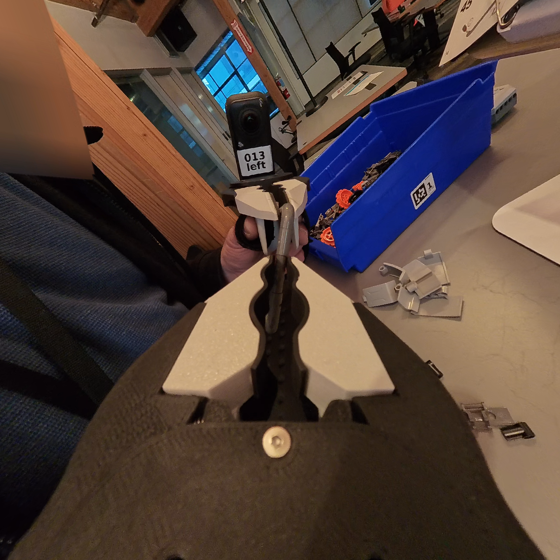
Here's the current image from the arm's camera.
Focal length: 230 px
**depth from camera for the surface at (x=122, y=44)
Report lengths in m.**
Somewhere near 3.121 m.

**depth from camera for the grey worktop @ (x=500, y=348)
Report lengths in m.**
Somewhere near 0.195 m.

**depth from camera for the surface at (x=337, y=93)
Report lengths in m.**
Somewhere near 2.132 m.

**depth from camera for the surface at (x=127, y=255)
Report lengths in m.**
Somewhere near 0.269 m.

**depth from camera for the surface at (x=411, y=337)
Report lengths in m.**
Somewhere near 0.244 m.

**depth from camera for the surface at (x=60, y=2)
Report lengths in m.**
Somewhere near 2.507 m.

